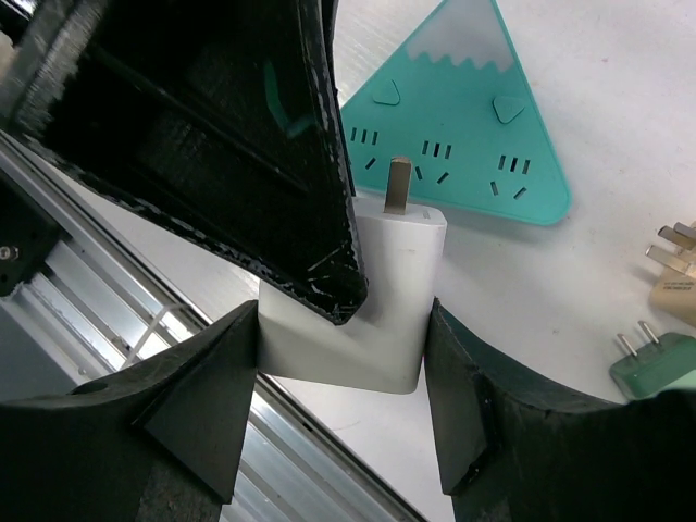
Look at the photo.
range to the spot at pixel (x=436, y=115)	9.2 in
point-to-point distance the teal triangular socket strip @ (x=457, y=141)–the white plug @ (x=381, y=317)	5.6 in
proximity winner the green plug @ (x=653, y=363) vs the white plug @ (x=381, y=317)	The white plug
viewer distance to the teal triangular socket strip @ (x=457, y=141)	9.1 in
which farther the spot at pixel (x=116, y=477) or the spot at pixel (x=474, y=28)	The spot at pixel (x=474, y=28)
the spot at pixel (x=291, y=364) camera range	5.2 in
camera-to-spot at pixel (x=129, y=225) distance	12.2 in
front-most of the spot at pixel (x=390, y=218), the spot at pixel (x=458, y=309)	The spot at pixel (x=390, y=218)
